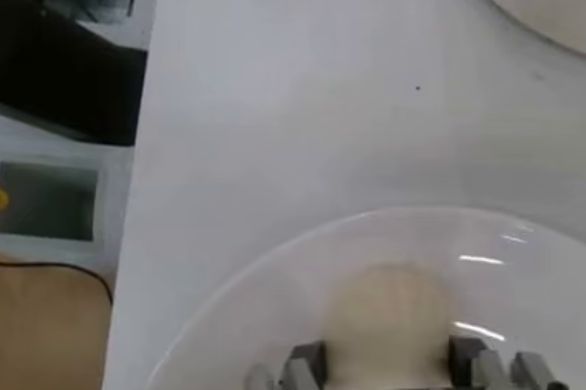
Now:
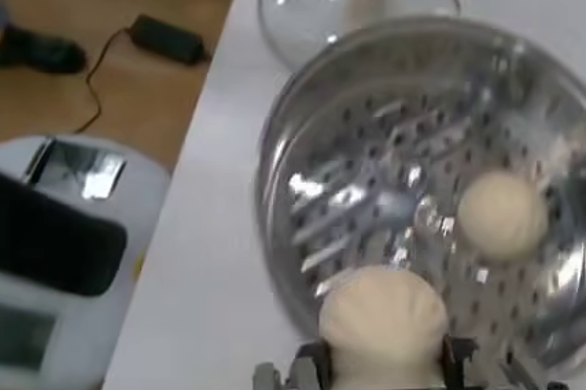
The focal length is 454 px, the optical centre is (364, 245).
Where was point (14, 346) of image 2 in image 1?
[58, 213]
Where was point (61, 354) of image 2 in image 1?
[112, 218]
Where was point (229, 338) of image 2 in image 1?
[351, 37]
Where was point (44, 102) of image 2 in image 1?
out of view
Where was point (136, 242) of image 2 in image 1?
hidden
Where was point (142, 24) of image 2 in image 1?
out of view
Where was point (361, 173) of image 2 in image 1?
out of view
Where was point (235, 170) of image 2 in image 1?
out of view
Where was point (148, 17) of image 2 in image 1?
out of view
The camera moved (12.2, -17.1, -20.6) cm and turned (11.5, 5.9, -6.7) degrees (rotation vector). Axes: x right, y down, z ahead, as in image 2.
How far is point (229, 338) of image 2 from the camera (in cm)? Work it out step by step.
Same point in image 1: (351, 37)
Lens distortion: small
Without the rotation = (351, 37) rotated by (-11.5, -5.9, 6.7) degrees = (324, 136)
Shift in y = 136 − 338 = -202 px
Pixels from centre = 136 − 245 = -109 px
Depth = (focal length × move down − pixels from centre × move ahead) / shift = (454 × (-17.1) − (-109) × (-20.6)) / (-202) = (-7763.4 − 2245.4) / (-202) = -10008.8 / (-202) = 49.5 cm
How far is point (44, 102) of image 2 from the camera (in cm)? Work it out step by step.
Same point in image 1: out of view, so can't triangulate
Estimated depth ≈ 129.1 cm
